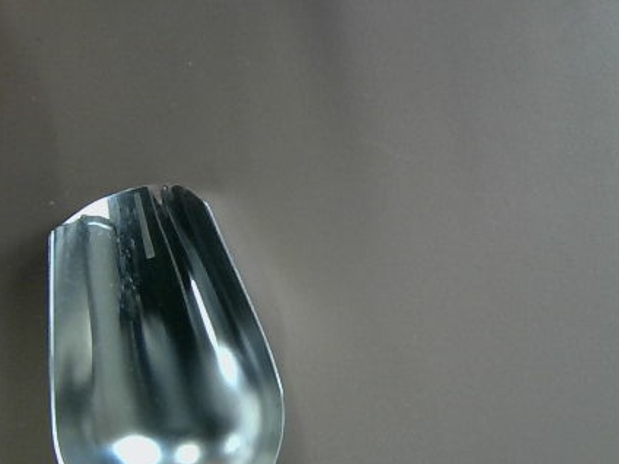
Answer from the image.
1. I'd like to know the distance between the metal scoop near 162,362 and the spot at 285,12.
16.2 centimeters
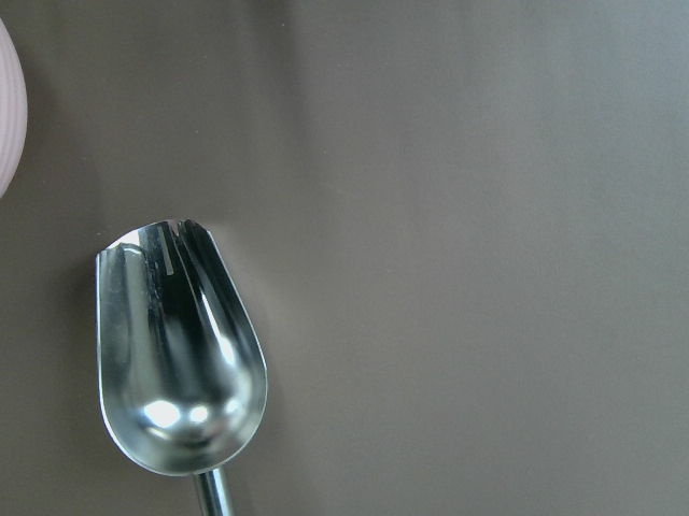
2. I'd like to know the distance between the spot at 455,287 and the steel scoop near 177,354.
17.8 centimeters
